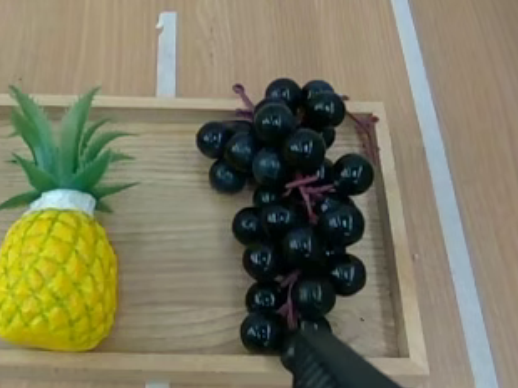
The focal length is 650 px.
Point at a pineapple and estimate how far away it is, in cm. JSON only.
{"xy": [50, 300], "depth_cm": 27.8}
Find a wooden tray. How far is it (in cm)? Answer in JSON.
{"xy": [184, 283], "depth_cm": 34.1}
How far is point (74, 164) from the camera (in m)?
0.326
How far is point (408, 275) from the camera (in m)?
0.328
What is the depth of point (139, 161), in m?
0.377
